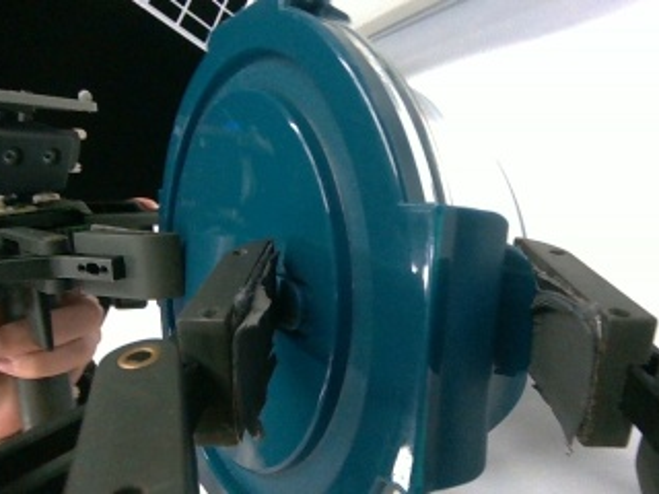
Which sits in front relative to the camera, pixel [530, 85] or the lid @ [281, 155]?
lid @ [281, 155]
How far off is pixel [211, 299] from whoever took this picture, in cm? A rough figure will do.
7
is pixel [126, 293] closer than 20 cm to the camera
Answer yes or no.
Yes
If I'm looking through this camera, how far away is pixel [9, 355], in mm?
199
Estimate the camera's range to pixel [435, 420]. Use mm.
66
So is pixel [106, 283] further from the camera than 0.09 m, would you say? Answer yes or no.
Yes
